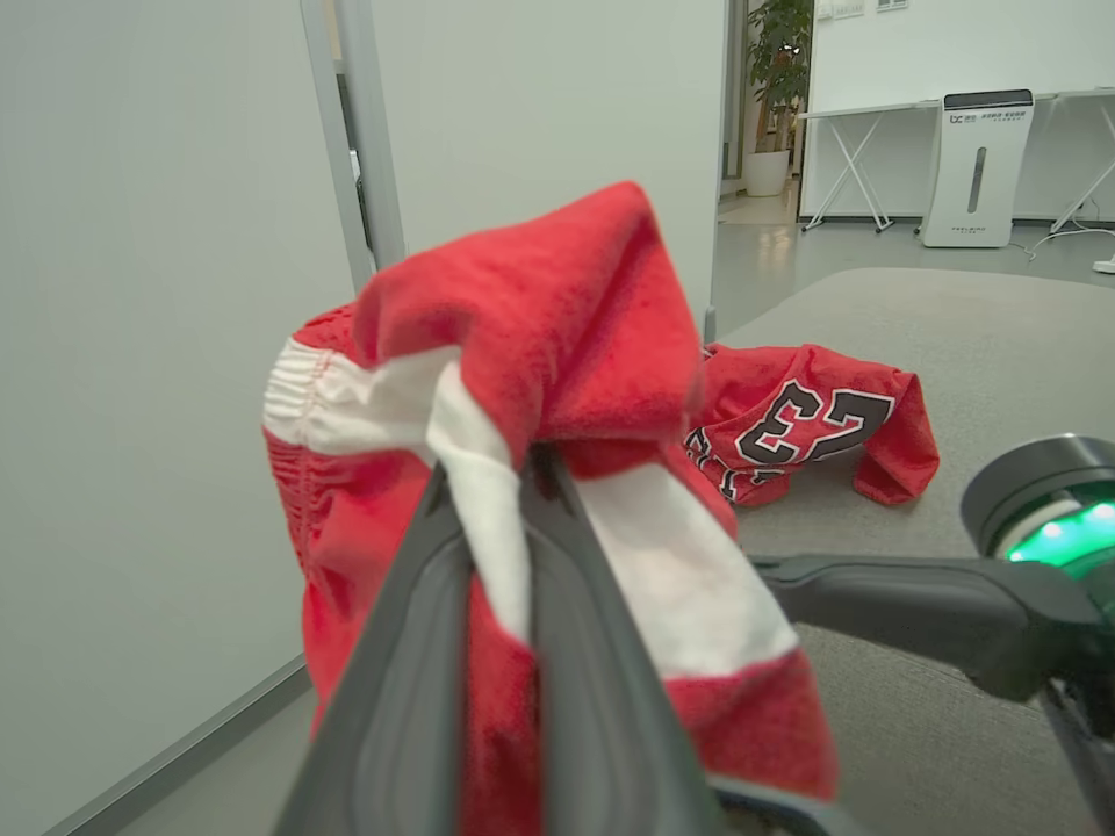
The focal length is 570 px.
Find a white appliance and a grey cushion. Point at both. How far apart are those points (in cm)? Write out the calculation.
White appliance: pixel (985, 117), depth ≈ 223.8 cm
Grey cushion: pixel (1036, 355), depth ≈ 61.0 cm
Difference across the image ≈ 182.5 cm
Depth difference = 223.8 - 61.0 = 162.8 cm
Total distance = sqrt(difference across the image^2 + depth difference^2) = sqrt(182.5^2 + 162.8^2) = 244.6 cm
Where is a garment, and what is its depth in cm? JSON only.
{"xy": [804, 404], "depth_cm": 42.1}
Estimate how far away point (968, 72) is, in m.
2.471
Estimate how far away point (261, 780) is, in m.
0.619
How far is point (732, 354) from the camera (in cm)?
43.2
